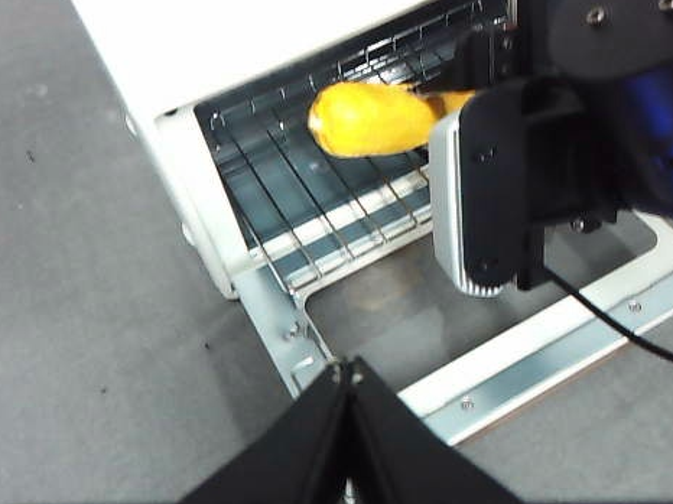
Tell the distance of the fingers tips to the corn. Give it in cm. Format: JSON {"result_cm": 21.1}
